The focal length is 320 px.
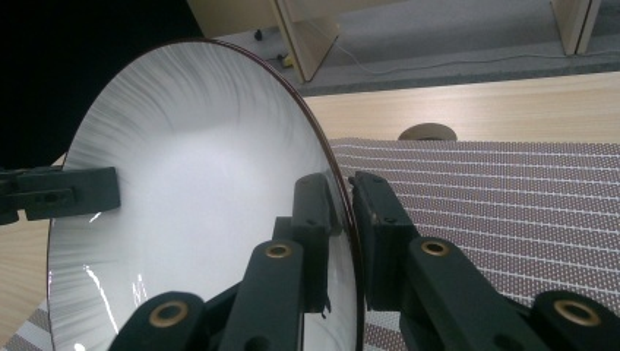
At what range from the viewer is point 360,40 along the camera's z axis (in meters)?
1.996

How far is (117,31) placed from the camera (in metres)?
1.032

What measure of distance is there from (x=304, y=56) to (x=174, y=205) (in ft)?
5.545

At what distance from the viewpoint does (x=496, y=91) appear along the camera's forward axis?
30.0 cm

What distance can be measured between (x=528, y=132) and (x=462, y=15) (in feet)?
6.512

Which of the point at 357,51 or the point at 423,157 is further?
the point at 357,51

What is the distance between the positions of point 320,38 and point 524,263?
6.118 feet

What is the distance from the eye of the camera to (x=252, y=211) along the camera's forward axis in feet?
0.495

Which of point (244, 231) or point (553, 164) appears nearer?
point (244, 231)

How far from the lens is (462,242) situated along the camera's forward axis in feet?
0.681

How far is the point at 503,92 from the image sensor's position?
0.297 meters

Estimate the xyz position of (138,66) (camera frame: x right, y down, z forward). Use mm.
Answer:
(-78, -49, 143)

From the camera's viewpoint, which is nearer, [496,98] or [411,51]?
[496,98]

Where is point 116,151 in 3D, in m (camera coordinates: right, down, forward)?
(-0.105, -0.013, 0.172)

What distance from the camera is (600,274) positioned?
0.565 feet

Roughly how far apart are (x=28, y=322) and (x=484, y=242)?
0.376 meters

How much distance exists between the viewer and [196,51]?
0.413ft
